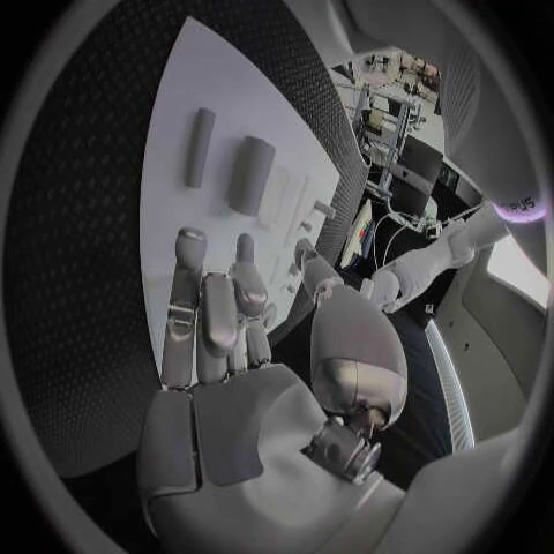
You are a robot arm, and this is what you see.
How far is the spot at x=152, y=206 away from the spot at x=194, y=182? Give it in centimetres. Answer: 3.8 centimetres
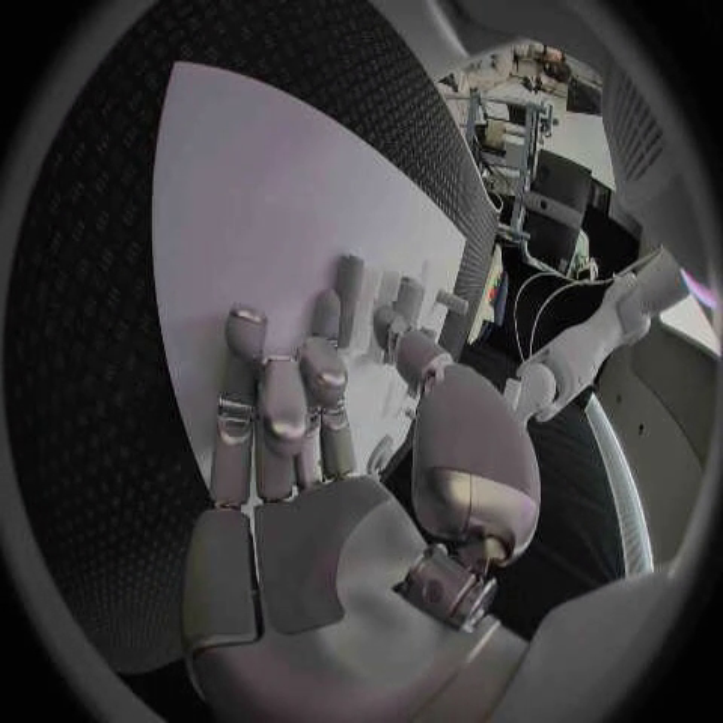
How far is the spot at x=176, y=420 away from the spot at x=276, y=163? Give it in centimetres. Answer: 11.5 centimetres
